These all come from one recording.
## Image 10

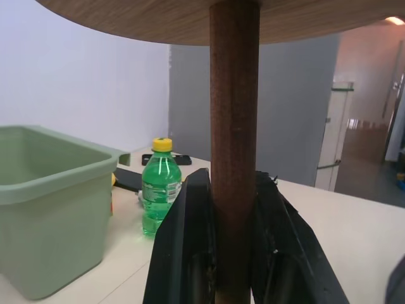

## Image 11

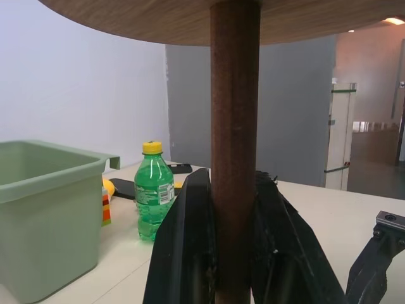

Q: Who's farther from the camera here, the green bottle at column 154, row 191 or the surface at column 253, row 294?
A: the green bottle at column 154, row 191
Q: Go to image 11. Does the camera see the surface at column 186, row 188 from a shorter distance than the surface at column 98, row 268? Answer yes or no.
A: yes
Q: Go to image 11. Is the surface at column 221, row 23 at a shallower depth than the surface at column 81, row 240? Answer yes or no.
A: yes
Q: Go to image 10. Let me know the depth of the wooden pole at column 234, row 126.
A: about 6.6cm
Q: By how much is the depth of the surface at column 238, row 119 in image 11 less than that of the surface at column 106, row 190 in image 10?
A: 24.7cm
